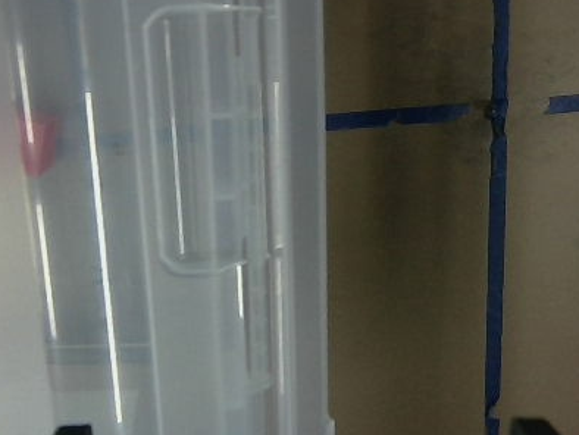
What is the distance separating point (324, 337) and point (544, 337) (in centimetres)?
24.1

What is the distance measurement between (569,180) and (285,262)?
241mm

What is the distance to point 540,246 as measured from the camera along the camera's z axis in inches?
16.64

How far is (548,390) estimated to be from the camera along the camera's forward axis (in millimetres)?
452

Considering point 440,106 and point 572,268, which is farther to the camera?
point 572,268

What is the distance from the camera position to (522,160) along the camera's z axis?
40.6cm

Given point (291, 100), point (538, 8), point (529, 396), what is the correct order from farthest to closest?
point (529, 396) → point (538, 8) → point (291, 100)

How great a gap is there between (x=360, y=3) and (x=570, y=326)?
0.241m

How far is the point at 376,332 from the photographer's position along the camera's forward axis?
0.433 meters

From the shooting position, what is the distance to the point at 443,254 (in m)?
0.420

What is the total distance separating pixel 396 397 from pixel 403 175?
14.7 centimetres

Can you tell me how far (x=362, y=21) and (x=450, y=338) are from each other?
0.204m

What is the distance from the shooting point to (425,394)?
44.8 centimetres

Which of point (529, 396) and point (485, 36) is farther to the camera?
point (529, 396)

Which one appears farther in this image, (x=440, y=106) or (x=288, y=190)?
(x=440, y=106)

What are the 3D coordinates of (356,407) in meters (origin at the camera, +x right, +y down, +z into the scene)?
(0.043, 0.122, 0.447)

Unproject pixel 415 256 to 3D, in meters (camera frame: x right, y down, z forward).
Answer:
(0.076, 0.023, 0.419)

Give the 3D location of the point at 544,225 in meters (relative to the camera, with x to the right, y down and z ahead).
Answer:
(0.153, 0.005, 0.419)

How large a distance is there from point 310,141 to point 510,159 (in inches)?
8.47

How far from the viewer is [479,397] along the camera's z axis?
45.1cm

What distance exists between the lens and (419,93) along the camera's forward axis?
0.390 meters

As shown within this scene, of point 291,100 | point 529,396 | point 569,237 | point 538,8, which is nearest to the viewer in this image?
point 291,100

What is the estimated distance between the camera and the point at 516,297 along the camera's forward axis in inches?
16.99
